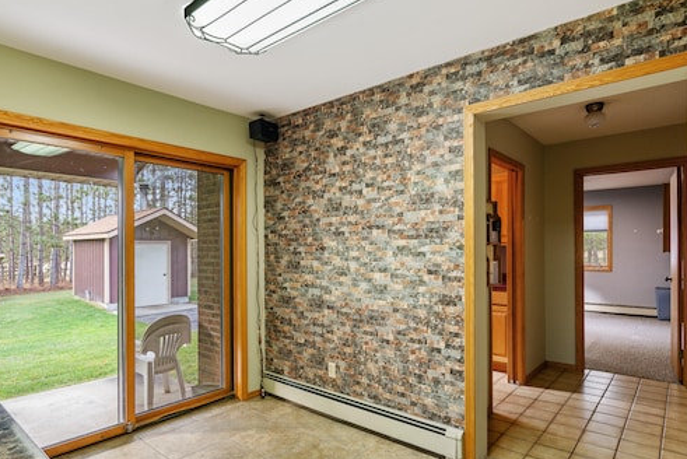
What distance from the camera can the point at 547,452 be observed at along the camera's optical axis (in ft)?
8.87

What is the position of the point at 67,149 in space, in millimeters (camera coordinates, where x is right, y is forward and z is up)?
(-1841, 2724, 533)

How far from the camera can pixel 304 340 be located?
343 centimetres

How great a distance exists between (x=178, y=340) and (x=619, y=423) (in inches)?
138

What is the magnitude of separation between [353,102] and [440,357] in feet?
6.35

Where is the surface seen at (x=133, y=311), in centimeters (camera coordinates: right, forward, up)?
(-155, 297, -61)

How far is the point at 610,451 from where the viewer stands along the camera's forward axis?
2.73m

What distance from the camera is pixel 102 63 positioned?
2.62m

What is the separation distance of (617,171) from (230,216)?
13.0 feet

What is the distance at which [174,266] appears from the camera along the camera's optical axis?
3317mm

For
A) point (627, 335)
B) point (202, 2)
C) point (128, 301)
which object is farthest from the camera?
point (627, 335)

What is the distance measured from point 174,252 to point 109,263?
513 millimetres

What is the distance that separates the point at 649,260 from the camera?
811 cm

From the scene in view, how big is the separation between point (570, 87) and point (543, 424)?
243cm

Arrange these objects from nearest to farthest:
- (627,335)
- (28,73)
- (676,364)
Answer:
1. (28,73)
2. (676,364)
3. (627,335)

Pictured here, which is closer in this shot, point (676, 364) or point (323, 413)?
point (323, 413)

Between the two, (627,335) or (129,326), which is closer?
(129,326)

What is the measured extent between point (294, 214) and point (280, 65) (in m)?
1.28

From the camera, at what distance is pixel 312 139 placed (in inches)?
135

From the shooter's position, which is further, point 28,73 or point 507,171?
point 507,171

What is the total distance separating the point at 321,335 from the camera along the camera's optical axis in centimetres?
331

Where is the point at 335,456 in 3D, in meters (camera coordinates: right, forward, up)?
(-0.06, 2.60, -1.47)

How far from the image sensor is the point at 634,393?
3.80 m
